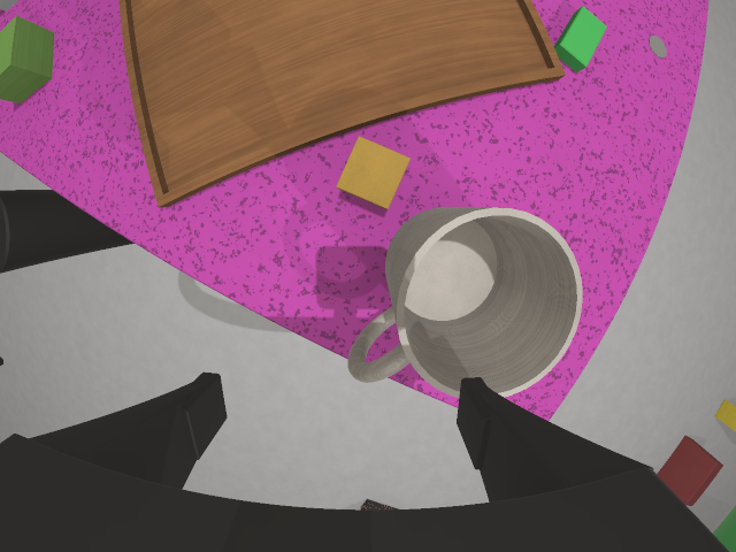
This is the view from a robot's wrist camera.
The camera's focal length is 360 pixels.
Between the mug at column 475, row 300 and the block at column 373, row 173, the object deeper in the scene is the mug.
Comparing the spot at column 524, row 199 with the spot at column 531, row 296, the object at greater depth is the spot at column 524, row 199.
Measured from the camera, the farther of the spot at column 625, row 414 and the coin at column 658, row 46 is the spot at column 625, row 414.
